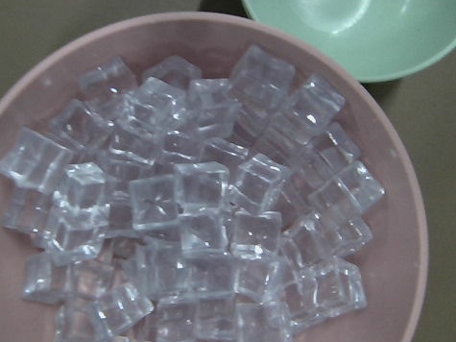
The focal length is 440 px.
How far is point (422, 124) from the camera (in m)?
0.283
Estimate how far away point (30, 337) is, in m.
0.224
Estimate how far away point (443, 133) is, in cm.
28.3
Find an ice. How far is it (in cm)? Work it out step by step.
Location: (36, 162)
Opposite edges: (11, 149), (60, 177)
Span in the image = sqrt((60 - 11)**2 + (177 - 149)**2) = 56 px
Real span ~ 2.6 cm
Depth = focal length * real span / span in the image = 440 * 2.6 / 56 = 20.4 cm
